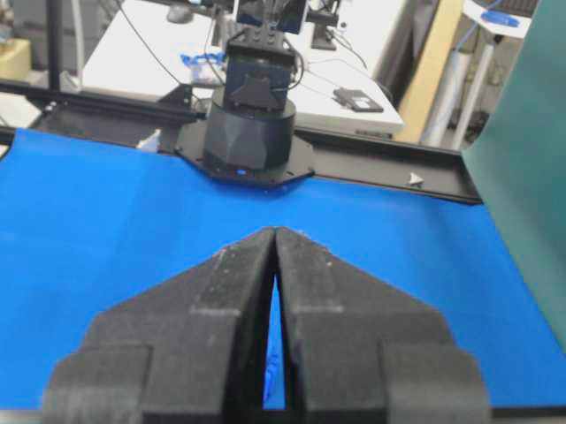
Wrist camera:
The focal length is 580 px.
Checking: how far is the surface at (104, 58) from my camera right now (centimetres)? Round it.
118 centimetres
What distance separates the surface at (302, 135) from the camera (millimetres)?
957 millimetres
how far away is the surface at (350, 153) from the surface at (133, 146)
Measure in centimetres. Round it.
34 centimetres
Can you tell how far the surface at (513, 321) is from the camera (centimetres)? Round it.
62 centimetres
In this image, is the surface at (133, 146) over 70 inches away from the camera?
no
